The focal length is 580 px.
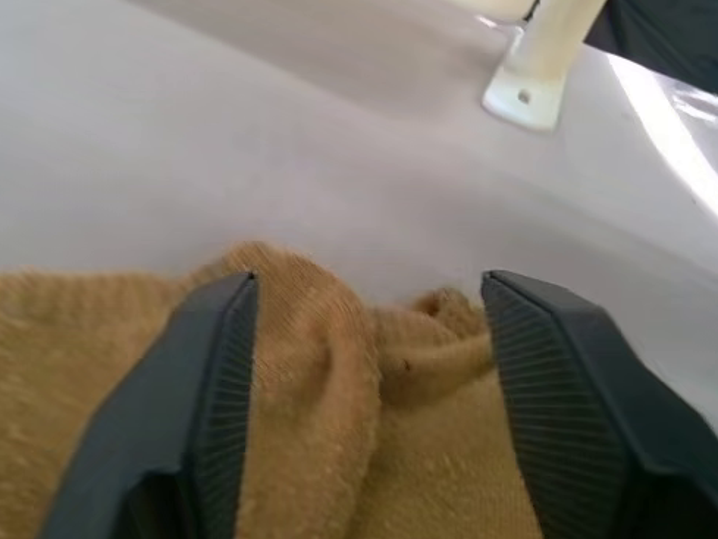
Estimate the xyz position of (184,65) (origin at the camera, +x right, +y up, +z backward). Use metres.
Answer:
(-0.086, 0.100, -0.275)

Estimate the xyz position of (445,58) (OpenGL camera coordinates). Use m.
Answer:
(0.057, 0.141, -0.385)

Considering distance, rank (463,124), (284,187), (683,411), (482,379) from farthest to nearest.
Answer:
(463,124), (284,187), (482,379), (683,411)

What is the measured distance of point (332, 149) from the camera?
0.256m

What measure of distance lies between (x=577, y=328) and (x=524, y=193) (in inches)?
8.38

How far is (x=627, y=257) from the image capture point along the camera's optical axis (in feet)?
0.863

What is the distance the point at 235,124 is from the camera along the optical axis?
9.77 inches

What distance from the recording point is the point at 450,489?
0.435 feet

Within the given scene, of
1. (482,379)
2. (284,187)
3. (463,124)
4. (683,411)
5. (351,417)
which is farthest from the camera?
(463,124)

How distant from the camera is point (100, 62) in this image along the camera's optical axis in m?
0.254

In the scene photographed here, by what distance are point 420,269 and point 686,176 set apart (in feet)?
0.759

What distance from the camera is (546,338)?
8.0 centimetres

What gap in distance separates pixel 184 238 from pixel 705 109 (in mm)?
459

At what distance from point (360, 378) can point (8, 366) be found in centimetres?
7.4

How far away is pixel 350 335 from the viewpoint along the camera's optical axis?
0.142 metres

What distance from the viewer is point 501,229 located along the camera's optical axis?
249mm

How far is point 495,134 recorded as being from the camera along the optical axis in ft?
1.054

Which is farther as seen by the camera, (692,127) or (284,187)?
(692,127)

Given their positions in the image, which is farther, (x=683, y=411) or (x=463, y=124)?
(x=463, y=124)

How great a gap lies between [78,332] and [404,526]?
0.266ft

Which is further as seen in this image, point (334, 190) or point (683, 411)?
point (334, 190)

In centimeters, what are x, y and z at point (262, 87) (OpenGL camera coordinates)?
(-4.8, 9.0, -28.1)

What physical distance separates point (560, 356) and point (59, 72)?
0.243m
